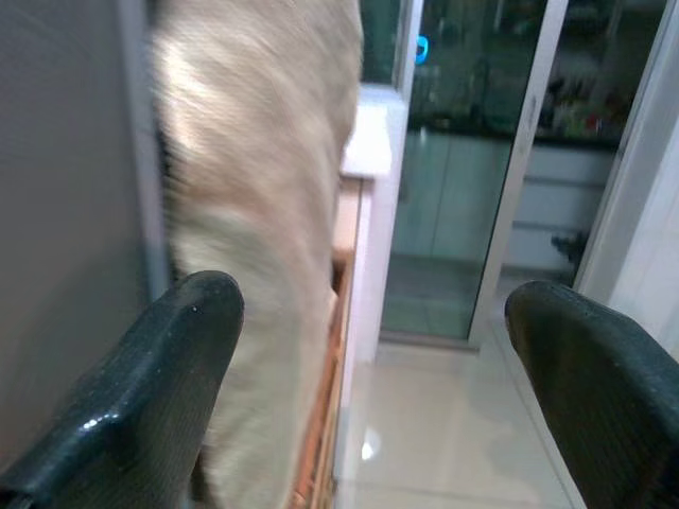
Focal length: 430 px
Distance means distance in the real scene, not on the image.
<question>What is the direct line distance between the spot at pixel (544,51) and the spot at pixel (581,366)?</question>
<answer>~131 centimetres</answer>
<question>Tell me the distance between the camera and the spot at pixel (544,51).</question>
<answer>~115 centimetres</answer>
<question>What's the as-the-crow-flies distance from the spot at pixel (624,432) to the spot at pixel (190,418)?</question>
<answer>~7 centimetres</answer>
